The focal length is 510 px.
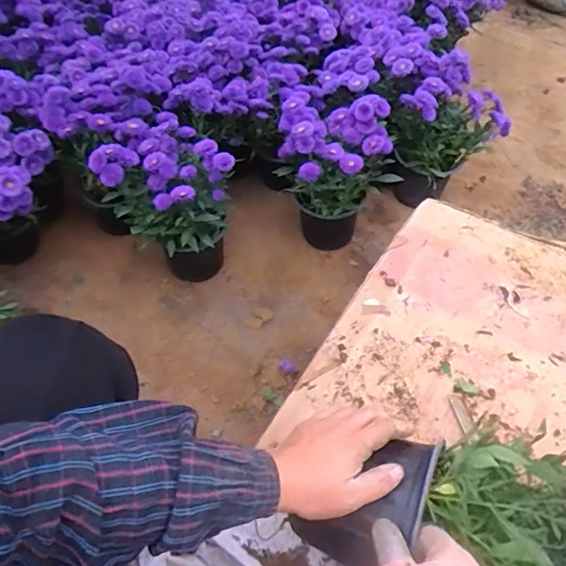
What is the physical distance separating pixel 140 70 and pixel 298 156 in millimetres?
378

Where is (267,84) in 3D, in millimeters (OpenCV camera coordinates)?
(-33, -438, 1139)

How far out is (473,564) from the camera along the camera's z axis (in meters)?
0.396

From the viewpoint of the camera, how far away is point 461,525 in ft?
1.497

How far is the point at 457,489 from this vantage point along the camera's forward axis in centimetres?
46.8

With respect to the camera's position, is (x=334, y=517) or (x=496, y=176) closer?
(x=334, y=517)

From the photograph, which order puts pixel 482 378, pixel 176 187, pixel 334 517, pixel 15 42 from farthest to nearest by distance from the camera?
pixel 15 42 > pixel 176 187 > pixel 482 378 > pixel 334 517

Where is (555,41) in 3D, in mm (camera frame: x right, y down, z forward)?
(980, -869, 1852)

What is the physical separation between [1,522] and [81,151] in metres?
0.847

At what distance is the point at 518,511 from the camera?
43.5 cm

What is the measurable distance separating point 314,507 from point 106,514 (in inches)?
6.92

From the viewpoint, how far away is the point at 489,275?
83.2cm

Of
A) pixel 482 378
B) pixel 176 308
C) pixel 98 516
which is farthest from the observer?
pixel 176 308

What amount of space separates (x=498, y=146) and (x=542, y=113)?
0.263 m

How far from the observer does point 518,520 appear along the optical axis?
0.431 m

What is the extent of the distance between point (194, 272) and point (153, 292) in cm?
9.8

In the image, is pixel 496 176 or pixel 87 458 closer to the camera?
pixel 87 458

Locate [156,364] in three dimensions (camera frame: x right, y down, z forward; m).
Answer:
(-0.244, 0.156, 0.990)

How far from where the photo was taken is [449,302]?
791 mm

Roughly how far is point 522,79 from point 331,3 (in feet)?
2.340

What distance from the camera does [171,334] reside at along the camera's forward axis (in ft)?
3.410

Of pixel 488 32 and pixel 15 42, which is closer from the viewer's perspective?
pixel 15 42

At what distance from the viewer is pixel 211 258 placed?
1134 mm
